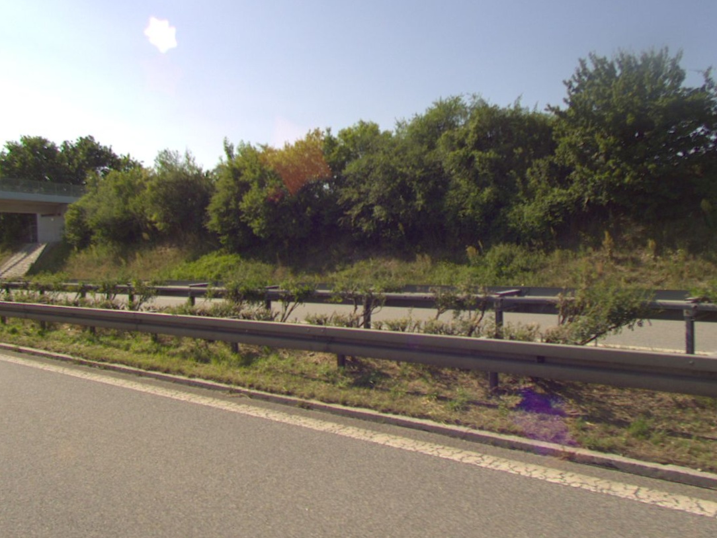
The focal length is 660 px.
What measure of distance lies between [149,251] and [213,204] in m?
8.95

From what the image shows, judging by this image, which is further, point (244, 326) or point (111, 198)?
point (111, 198)

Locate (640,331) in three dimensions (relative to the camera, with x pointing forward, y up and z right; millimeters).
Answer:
(10023, -896, 4204)

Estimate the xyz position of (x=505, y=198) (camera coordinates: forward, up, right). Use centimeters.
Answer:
(2677, 276, 589)

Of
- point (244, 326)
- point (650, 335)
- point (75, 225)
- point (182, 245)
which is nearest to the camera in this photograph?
point (244, 326)

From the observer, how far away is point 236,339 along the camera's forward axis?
8.28 m

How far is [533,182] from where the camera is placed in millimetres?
25949

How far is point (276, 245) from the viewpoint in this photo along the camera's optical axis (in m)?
35.7

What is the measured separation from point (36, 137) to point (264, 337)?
71934mm

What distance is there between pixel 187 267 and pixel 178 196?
222 inches

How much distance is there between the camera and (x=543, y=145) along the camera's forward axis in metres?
27.7

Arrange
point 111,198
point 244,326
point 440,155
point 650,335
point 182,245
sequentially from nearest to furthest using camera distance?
point 244,326
point 650,335
point 440,155
point 182,245
point 111,198

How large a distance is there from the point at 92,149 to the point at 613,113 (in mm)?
66021

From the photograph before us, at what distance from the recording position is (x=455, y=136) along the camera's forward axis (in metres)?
28.5

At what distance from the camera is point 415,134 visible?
3174 cm

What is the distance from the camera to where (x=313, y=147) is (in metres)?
33.7

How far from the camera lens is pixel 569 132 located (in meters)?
27.1

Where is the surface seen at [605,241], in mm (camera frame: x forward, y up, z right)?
(22947, 917, 8466)

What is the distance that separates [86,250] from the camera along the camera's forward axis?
5003 centimetres

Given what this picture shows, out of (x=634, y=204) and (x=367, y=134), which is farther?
(x=367, y=134)

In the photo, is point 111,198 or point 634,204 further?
point 111,198

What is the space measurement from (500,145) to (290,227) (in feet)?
36.3

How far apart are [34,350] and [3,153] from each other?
67.1 metres
